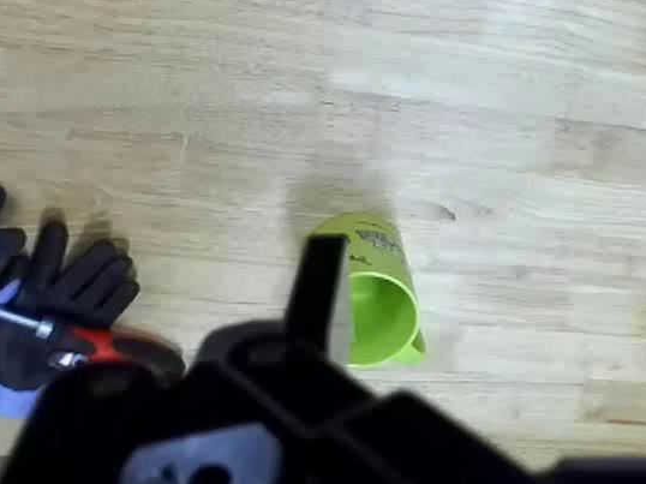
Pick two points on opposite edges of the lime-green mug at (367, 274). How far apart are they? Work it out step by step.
Actual span ≈ 12.1 cm
Edge pixels: (351, 214), (391, 361)
Apparent span = √((391 - 351)² + (361 - 214)²) = 152 px
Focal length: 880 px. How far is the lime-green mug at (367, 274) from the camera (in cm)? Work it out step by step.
Distance = focal length · actual span / apparent span = 880 · 12.1 / 152 = 70.1 cm
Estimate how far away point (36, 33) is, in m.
0.63
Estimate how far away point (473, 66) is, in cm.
68.6
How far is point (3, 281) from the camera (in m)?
0.68
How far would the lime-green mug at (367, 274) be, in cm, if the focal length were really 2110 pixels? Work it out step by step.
Distance = focal length · actual span / apparent span = 2110 · 12.1 / 152 = 168.0 cm
